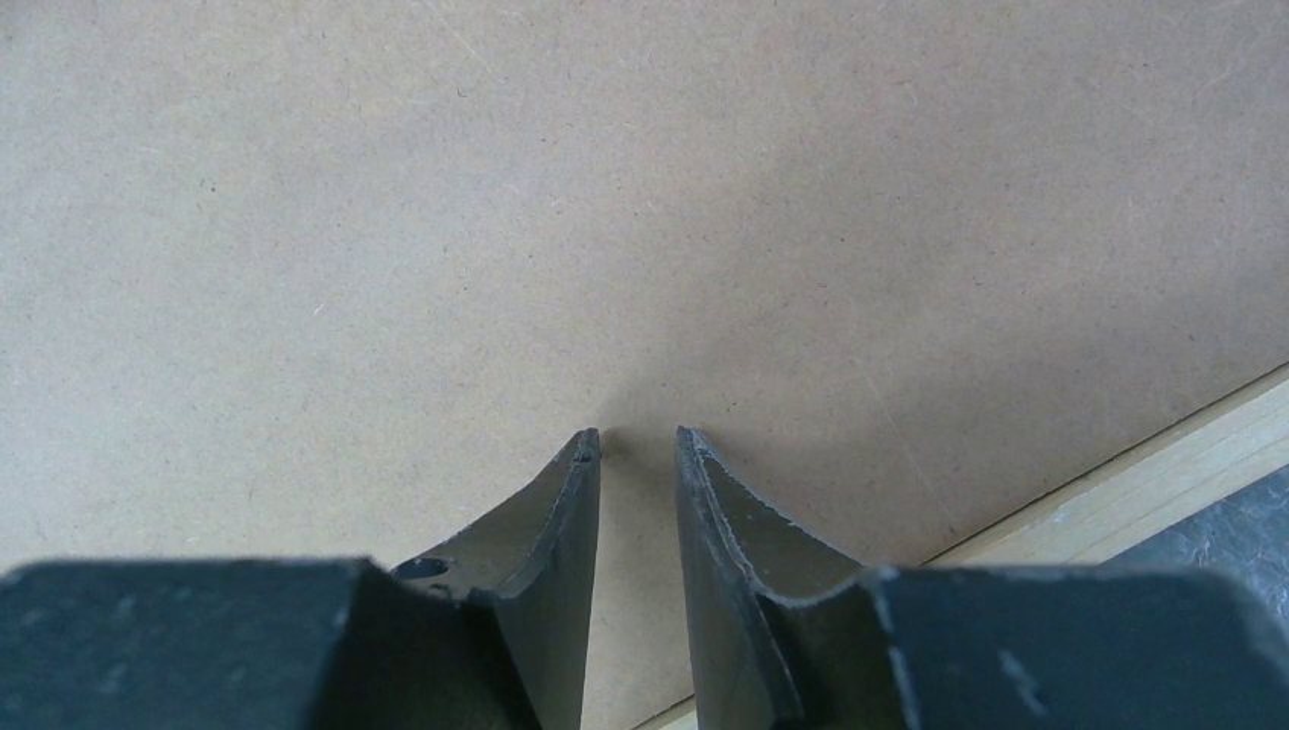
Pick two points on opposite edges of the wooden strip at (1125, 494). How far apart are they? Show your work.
Physical size ≈ 1.8 cm
Endpoints: (1108, 462), (1148, 537)
Size in pixels = √((1148 - 1108)² + (537 - 462)²) = 85 px
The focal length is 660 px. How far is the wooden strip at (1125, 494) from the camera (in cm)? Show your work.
Distance from the camera = focal length · physical size / size in pixels = 660 · 1.8 / 85 = 14.0 cm
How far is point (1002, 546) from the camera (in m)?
0.146
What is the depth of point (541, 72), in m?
0.151
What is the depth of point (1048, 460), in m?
0.146
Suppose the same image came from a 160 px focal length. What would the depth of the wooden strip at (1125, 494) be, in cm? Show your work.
Distance from the camera = focal length · physical size / size in pixels = 160 · 1.8 / 85 = 3.4 cm
